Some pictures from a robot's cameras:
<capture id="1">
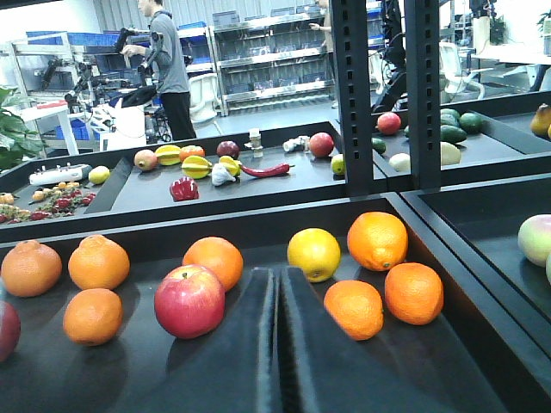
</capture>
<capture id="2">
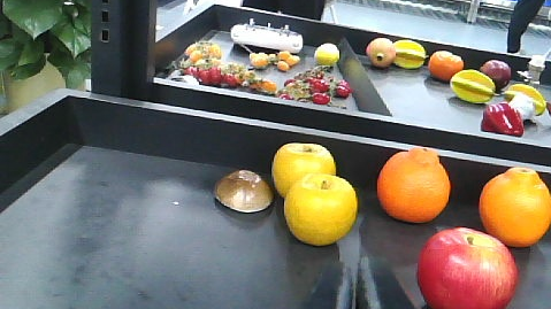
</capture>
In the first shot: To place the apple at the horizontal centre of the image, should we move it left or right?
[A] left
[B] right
B

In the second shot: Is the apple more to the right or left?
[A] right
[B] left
A

